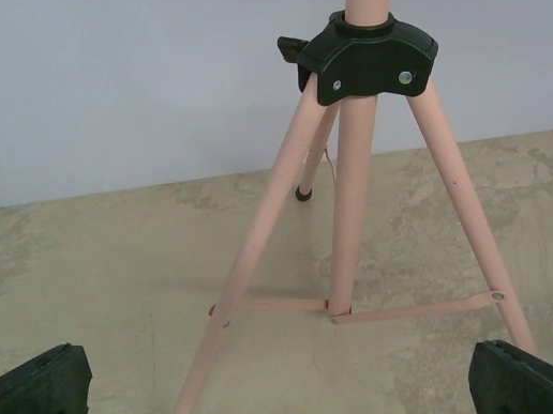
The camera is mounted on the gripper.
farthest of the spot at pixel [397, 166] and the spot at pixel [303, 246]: the spot at pixel [397, 166]
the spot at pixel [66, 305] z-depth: 16.9 in
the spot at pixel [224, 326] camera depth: 9.9 in
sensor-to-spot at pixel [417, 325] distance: 15.4 in
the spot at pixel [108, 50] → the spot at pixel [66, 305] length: 10.4 in
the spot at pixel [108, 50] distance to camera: 16.6 in
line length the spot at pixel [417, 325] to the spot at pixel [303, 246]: 5.7 in
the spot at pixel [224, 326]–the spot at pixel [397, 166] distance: 14.8 in
